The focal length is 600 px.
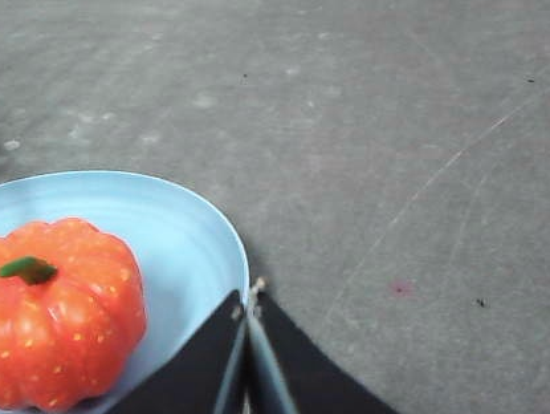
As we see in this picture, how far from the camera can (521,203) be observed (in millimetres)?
343

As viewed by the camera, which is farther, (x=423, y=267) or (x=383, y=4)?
(x=383, y=4)

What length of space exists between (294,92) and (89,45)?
0.761 ft

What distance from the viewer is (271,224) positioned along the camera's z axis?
33.9 centimetres

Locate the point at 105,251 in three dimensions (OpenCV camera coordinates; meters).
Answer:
(-0.069, 0.018, 0.241)

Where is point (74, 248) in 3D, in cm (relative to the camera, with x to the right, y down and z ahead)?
(-8.1, 1.7, 24.0)

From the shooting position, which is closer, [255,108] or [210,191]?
[210,191]

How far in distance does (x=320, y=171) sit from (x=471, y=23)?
28.6 cm

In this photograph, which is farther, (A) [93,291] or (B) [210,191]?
(B) [210,191]

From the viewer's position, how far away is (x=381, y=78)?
1.583 feet

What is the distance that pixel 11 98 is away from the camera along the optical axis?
48.5 centimetres

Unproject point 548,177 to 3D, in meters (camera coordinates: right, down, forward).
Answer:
(0.161, -0.018, 0.362)

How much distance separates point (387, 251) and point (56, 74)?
35.3 centimetres

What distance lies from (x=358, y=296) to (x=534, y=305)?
0.079m

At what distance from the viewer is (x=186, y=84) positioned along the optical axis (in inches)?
19.37

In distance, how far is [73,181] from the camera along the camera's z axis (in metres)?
0.343

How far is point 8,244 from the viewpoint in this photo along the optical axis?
245 millimetres

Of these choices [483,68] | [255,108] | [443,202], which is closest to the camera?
[443,202]

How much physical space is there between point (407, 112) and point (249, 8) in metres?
0.279

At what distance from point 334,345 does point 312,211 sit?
0.098 meters

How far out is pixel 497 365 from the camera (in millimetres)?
258

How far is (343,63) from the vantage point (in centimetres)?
51.1

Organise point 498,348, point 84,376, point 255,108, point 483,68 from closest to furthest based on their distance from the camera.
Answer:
point 84,376 → point 498,348 → point 255,108 → point 483,68
